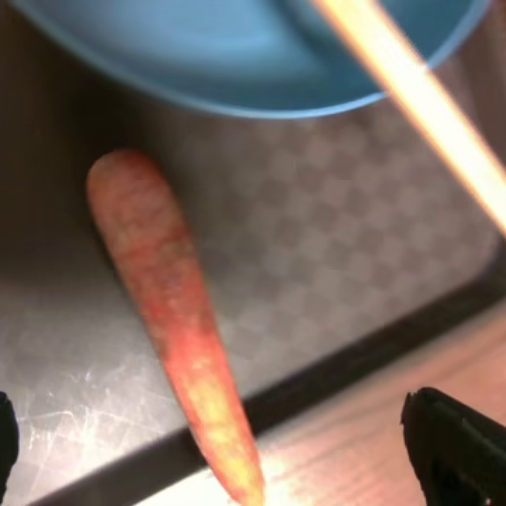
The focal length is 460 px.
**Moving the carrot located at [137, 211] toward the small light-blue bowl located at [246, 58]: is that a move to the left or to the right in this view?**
right

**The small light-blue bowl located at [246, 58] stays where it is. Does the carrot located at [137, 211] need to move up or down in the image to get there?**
up

